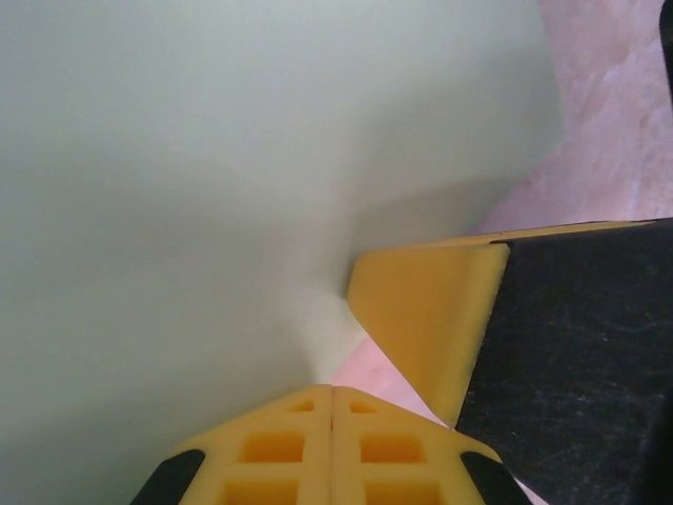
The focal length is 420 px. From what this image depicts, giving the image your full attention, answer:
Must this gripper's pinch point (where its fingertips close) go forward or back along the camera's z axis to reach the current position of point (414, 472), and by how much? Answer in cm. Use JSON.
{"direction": "back", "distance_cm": 3.5}

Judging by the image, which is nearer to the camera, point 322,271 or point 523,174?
point 322,271

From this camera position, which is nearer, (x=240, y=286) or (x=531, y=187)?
(x=240, y=286)

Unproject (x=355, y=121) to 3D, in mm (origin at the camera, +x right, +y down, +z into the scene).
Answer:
(6, -31, 97)

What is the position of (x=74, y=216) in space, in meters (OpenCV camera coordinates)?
(-0.041, -0.006, 0.066)

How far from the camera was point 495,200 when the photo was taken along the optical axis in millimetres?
139

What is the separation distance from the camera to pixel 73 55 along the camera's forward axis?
62mm

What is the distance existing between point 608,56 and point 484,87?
91 millimetres

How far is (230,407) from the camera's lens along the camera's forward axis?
9.1cm

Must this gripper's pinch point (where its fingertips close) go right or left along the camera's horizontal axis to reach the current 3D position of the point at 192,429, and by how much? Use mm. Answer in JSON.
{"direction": "left", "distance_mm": 29}

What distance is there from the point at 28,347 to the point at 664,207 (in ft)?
1.077

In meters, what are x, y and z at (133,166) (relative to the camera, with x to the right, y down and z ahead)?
(-0.033, -0.015, 0.070)

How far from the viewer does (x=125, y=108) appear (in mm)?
67

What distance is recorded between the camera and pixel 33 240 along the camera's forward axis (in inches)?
2.48

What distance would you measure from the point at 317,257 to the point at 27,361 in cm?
5.8

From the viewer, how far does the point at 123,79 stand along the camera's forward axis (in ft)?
0.217

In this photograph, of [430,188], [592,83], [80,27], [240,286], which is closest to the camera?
[80,27]

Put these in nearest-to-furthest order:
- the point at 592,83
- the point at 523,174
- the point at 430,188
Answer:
the point at 430,188 < the point at 523,174 < the point at 592,83

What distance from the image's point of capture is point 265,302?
0.299 feet

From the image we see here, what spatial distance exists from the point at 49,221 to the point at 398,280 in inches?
2.47

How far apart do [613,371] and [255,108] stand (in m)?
0.075

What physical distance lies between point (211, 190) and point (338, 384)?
0.201 ft

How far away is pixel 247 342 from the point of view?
90mm

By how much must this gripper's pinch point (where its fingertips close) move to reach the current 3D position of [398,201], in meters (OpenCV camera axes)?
(0.017, -0.049, 0.017)

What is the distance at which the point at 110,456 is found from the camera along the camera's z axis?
7.7 centimetres

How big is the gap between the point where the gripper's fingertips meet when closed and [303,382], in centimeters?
1.2

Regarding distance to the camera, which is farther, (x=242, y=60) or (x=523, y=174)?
(x=523, y=174)
